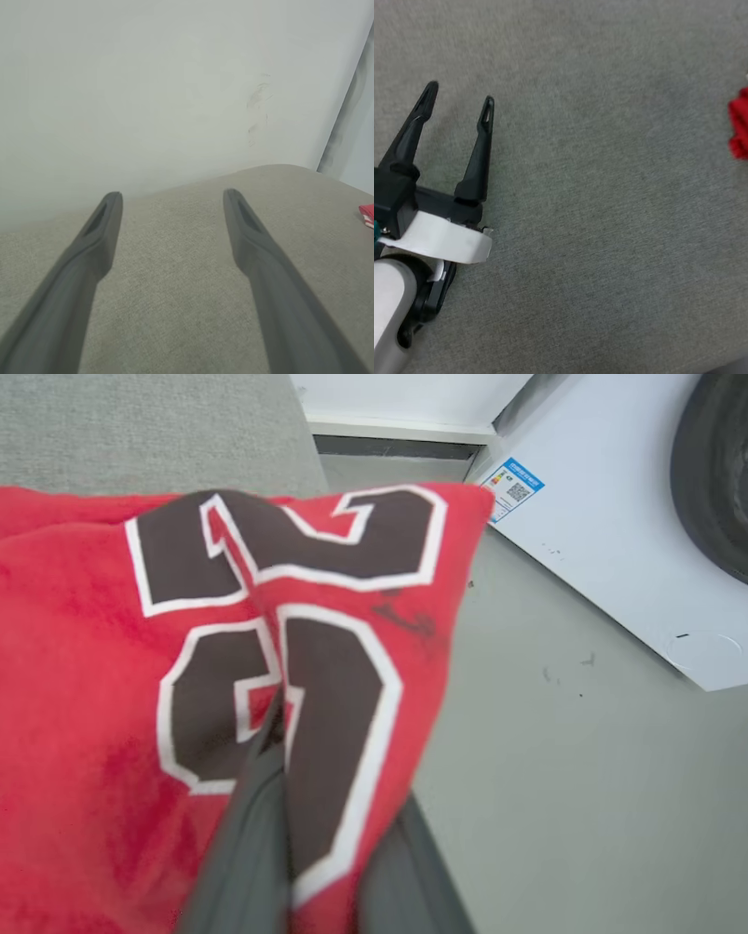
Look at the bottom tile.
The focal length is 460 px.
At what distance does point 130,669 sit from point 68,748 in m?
0.028

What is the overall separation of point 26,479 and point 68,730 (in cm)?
11.9

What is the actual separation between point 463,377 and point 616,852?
0.748m

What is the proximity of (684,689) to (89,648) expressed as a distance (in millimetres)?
1019

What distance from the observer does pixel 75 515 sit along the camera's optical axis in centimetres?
14.2

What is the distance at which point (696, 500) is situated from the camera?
65.8 cm

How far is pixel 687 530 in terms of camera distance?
2.301 feet

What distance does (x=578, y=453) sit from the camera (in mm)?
681

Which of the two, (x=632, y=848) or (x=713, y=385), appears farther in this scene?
(x=632, y=848)

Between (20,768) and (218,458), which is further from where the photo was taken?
(218,458)

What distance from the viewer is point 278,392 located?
0.912 ft

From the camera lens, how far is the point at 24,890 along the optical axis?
4.19 inches

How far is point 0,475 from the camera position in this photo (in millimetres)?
161

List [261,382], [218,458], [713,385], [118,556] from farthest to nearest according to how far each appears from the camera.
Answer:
[713,385] > [261,382] > [218,458] > [118,556]

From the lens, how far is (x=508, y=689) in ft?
2.351

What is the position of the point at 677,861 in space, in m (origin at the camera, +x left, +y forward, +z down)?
(-0.473, 0.753, 0.326)

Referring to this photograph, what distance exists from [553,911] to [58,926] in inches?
25.96

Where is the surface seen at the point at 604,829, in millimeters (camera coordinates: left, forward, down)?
(-339, 709, 260)

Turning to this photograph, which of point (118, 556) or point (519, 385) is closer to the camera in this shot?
point (118, 556)

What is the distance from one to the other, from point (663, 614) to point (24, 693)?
3.019 feet

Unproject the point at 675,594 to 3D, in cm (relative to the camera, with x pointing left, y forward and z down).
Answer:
(-48.3, 79.0, -9.6)

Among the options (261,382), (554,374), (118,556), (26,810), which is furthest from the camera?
(554,374)

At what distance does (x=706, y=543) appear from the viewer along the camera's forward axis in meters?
0.696
